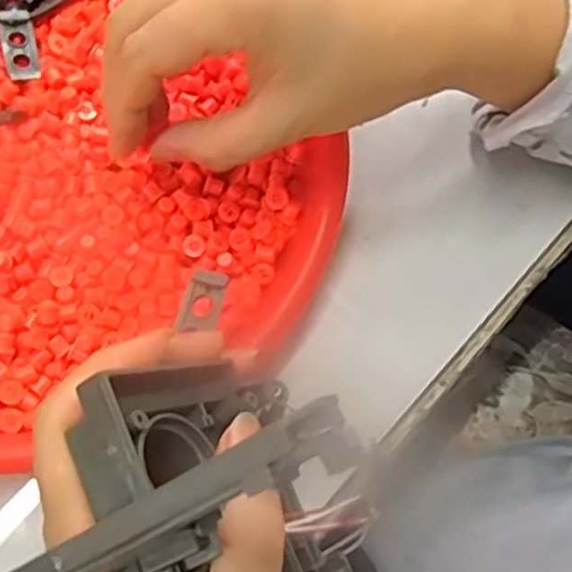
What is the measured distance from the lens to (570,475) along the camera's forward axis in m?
0.38

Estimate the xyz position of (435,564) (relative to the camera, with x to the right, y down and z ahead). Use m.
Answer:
(0.055, 0.105, 0.278)

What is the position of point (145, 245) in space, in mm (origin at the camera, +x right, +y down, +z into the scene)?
(-58, -16, 291)

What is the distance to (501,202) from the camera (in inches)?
13.47

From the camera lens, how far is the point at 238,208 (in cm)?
29.9

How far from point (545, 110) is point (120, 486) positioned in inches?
7.86

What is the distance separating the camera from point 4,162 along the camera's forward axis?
28.3 centimetres

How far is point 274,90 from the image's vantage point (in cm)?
23.7

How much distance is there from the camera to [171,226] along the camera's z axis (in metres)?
0.29

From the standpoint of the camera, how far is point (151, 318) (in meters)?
0.28

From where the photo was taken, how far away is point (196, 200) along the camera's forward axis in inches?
11.65

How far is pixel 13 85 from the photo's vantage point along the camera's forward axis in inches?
11.60

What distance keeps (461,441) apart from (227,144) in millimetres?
287

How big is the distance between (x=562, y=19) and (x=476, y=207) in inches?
3.94

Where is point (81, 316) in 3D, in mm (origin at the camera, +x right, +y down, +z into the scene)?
(-80, 12, 278)
